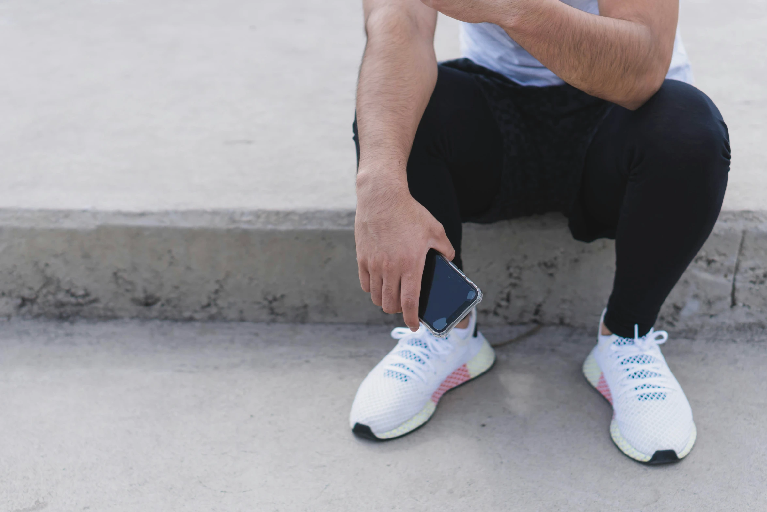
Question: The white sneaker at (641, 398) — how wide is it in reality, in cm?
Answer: Approximately 9cm.

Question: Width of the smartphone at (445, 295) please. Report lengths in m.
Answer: 0.07m

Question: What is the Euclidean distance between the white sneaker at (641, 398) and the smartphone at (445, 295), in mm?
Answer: ~319mm

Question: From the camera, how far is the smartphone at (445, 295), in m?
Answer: Close to 1.05m.

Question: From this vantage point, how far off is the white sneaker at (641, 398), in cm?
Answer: Maybe 115cm.

